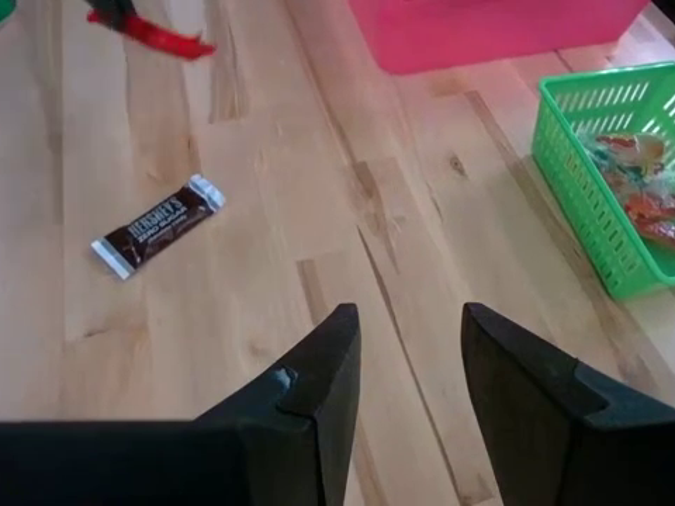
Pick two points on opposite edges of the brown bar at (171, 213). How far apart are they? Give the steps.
True span ≈ 7.7 cm
Endpoints: (107, 262), (212, 184)
Span in the image = √((212 − 107)² + (262 − 184)²) = 131 px
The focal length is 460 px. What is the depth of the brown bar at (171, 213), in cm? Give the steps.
Depth = focal length × true span / span in the image = 460 × 7.7 / 131 = 27.0 cm
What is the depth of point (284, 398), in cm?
6.3
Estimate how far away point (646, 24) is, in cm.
42.9
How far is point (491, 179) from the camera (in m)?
0.32
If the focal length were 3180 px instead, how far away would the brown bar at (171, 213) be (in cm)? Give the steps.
Depth = focal length × true span / span in the image = 3180 × 7.7 / 131 = 186.9 cm
